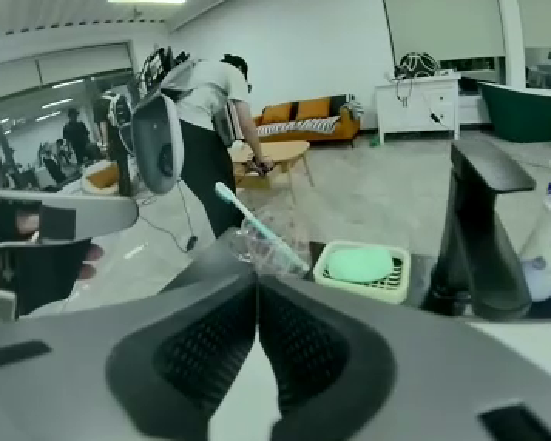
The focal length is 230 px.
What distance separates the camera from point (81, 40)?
231.9 centimetres

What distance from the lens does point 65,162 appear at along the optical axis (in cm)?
294.1

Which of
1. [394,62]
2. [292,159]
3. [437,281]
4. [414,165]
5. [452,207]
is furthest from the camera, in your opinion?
[394,62]

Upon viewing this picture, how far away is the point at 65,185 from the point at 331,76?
4.67 meters

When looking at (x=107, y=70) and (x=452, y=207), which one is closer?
(x=452, y=207)

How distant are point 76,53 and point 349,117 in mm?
4531

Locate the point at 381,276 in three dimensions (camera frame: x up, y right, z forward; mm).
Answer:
(-74, 134, 292)

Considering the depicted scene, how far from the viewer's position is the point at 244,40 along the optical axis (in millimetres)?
3164

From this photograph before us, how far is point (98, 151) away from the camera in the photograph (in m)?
3.35

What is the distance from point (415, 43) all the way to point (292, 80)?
6.297 ft

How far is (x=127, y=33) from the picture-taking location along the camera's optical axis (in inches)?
112.15

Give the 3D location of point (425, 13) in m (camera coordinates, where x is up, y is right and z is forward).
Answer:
(2.517, 2.047, 1.987)

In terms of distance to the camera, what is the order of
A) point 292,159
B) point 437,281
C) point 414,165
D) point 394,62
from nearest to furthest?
point 437,281
point 292,159
point 414,165
point 394,62

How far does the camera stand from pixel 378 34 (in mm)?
2380

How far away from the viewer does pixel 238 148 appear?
7.406ft

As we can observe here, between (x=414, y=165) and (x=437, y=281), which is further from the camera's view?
(x=414, y=165)

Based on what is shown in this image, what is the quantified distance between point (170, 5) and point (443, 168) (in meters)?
4.76

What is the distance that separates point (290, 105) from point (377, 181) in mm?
2066

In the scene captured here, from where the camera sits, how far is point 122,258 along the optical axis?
1796mm

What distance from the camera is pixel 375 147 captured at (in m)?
2.69

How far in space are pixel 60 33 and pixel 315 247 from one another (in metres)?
4.74

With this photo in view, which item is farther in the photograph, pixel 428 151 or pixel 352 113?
pixel 352 113

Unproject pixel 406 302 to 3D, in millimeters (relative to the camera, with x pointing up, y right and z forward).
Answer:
(-107, 161, 276)
